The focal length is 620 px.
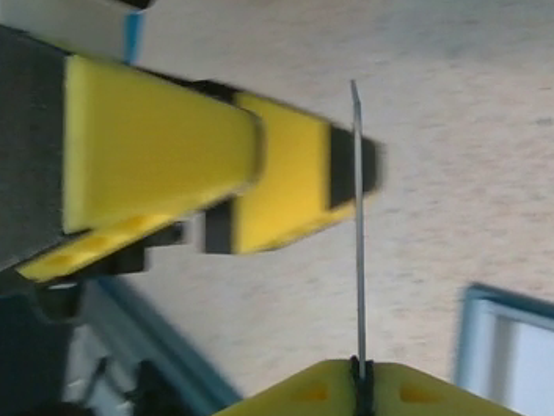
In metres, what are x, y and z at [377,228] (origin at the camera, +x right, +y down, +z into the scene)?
(0.062, 0.013, 0.377)

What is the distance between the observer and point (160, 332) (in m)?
0.63

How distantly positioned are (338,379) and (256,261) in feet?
1.33

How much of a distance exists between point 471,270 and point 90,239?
0.23 metres

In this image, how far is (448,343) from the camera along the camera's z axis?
0.33m

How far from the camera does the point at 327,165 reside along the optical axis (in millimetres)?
196

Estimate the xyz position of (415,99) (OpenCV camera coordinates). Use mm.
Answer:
(81, -64, 352)

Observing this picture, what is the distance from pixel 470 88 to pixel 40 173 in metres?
0.25

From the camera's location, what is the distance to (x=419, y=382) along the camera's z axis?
8.2cm

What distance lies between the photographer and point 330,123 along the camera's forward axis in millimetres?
196

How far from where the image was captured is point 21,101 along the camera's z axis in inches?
5.24

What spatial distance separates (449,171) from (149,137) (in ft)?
0.78

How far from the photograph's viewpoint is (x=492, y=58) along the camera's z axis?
0.31 meters

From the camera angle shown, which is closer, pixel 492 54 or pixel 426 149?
pixel 492 54

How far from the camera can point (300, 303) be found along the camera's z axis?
44.1 cm

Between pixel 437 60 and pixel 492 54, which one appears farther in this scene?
pixel 437 60

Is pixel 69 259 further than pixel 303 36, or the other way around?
pixel 303 36

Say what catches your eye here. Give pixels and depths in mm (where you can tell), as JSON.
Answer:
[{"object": "thin credit card", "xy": [360, 239]}, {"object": "speckled bench", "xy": [513, 19], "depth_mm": 295}]
